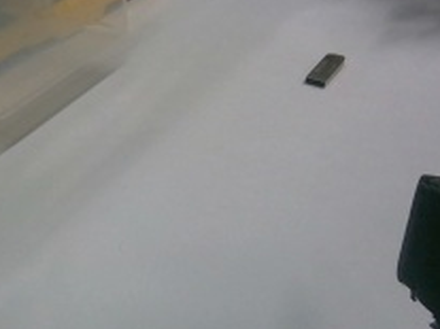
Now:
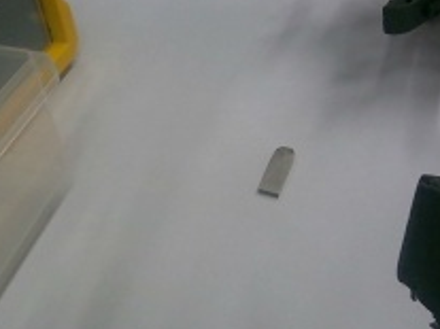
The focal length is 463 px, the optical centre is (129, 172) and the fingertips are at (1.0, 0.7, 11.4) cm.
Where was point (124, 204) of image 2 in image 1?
[172, 79]
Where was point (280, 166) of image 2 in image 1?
[330, 65]
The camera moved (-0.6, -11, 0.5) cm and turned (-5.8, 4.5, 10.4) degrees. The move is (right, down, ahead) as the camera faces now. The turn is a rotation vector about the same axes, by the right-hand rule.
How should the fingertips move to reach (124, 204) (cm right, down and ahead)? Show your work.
Same point in image 1: (172, 79)
Lens distortion: small
With the camera's turn undone = (172, 79) rotated by (5.8, -4.5, -10.4) degrees = (114, 26)
Parallax in y = 26 − 204 = -178 px
Pixels from centre = 26 − 172 = -146 px
Depth = (focal length × move down − pixels from centre × move ahead) / parallax = (463 × (-11) − (-146) × 0.5) / (-178) = (-5093 − (-73)) / (-178) = -5020 / (-178) = 28.2 cm
Right of the camera = (x − centre x) × depth / focal length = (124 − 129) × 28.2 / 463 = -0.3 cm
Down from the camera = (y − centre y) × depth / focal length = (204 − 172) × 28.2 / 463 = 1.9 cm
From the fingertips = (right, down, depth) − fingertips = (-0.3, 1.9, 28.2) − (1.0, 0.7, 11.4) = (-1.3, 1.2, 16.8) cm
Would the fingertips close on that exact spot? no
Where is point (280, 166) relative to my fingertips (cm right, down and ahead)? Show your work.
Same point in image 1: (330, 65)
Lens distortion: small
With the camera's turn undone = (330, 65) rotated by (5.8, -4.5, -10.4) degrees = (267, -13)
Parallax in y = -13 − 166 = -179 px
Pixels from centre = -13 − 172 = -185 px
Depth = (focal length × move down − pixels from centre × move ahead) / parallax = (463 × (-11) − (-185) × 0.5) / (-179) = (-5093 − (-92.5)) / (-179) = -5000.5 / (-179) = 27.9 cm
Right of the camera = (x − centre x) × depth / focal length = (280 − 129) × 27.9 / 463 = 9.1 cm
Down from the camera = (y − centre y) × depth / focal length = (166 − 172) × 27.9 / 463 = -0.4 cm
From the fingertips = (right, down, depth) − fingertips = (9.1, -0.4, 27.9) − (1.0, 0.7, 11.4) = (8.1, -1.1, 16.5) cm
Would the fingertips close on that exact spot? no
